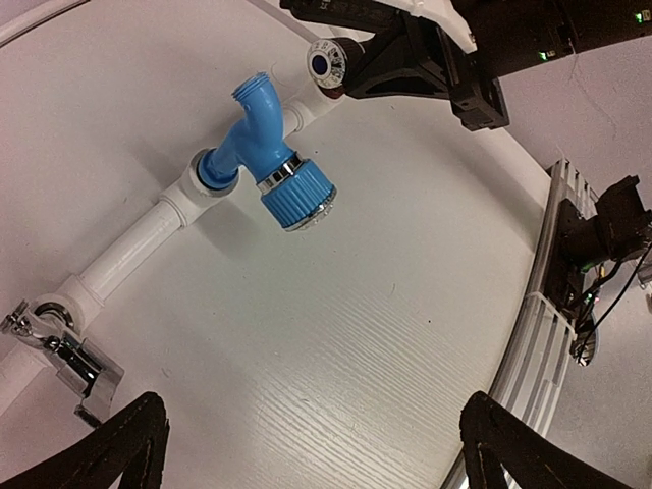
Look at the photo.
(1) Camera-wise, the point at (113, 284) or the point at (421, 57), which is closer?
Solution: The point at (421, 57)
(2) Camera-wise, the point at (287, 429) or the point at (404, 301), which is closer?
Solution: The point at (287, 429)
(3) Camera-wise, the point at (580, 423) or the point at (544, 222), which is closer?
Solution: The point at (580, 423)
